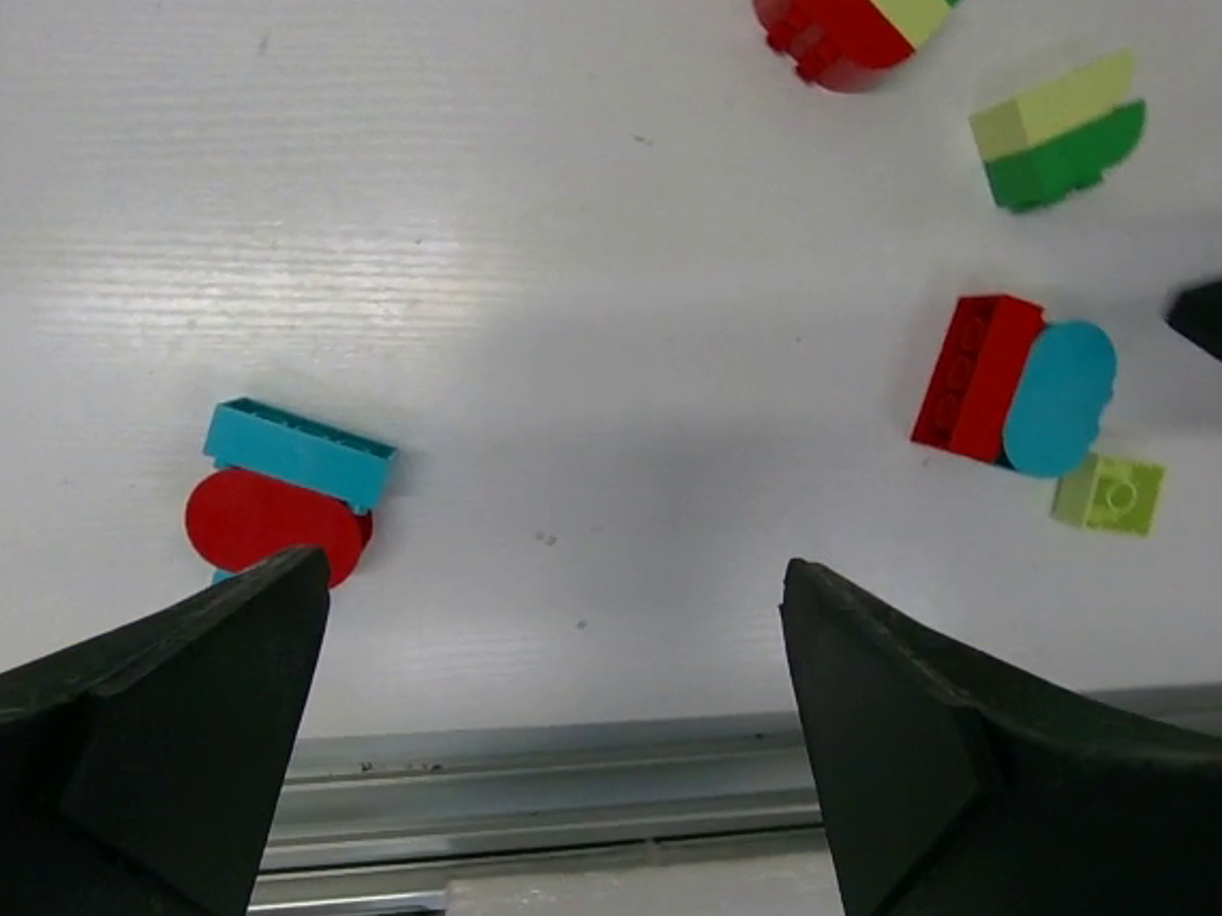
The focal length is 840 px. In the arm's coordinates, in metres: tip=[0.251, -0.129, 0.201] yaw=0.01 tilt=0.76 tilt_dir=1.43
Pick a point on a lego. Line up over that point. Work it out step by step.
Lego: pixel (1109, 493)
Where the gripper would land: (508, 455)
Offset right in the picture ~ 0.247 m
Offset up in the picture ~ -0.015 m
Picture right, in the arm's axes = (cos(yaw), sin(yaw)) = (cos(0.01), sin(0.01)) = (1.000, 0.010)
Picture up, in the arm's axes = (-sin(yaw), cos(yaw)) = (-0.010, 1.000)
Move = offset right * picture right + offset up * picture up = 0.247 * (1.000, 0.010) + (-0.015) * (-0.010, 1.000) = (0.247, -0.013) m
Target = tip + move = (0.251, -0.129) + (0.247, -0.013) = (0.498, -0.142) m
Length of the move = sqrt(0.247**2 + (-0.013)**2) = 0.247 m
Lined up before moving (within 0.02 m)? 0.247 >= 0.02, so no
